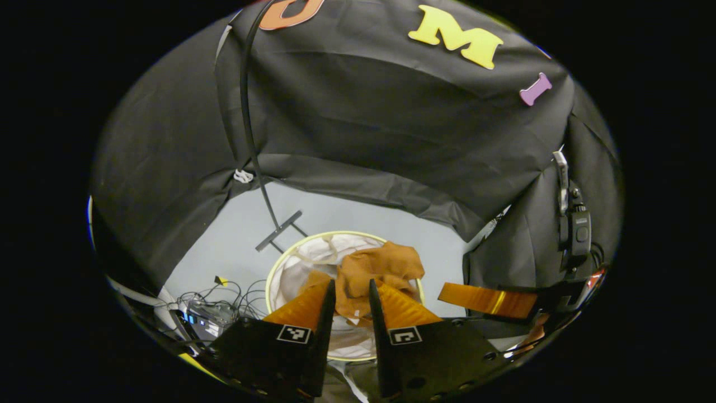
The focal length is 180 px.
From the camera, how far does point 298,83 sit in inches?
18.96

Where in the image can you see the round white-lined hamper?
(302,268)

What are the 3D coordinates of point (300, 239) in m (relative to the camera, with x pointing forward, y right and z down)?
(0.779, -0.264, 0.184)

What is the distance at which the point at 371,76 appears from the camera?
44.3 cm

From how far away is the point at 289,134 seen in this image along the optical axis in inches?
26.97

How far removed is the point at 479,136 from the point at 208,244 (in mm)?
1337

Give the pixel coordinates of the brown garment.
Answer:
(380, 266)

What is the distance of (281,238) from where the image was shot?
0.757 meters

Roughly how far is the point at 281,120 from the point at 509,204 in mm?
1282

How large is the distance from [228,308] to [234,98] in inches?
39.12

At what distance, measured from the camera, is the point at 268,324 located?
70 millimetres

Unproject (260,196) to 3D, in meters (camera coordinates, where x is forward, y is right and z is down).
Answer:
(0.869, -0.526, -0.051)

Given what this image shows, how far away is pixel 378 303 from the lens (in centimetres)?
11.7

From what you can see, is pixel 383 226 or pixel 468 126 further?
pixel 383 226

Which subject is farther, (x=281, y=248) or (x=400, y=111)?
(x=281, y=248)

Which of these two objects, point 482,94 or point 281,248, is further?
point 281,248

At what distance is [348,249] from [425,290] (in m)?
0.562

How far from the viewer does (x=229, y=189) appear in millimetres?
799

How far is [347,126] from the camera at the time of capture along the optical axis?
0.636 m
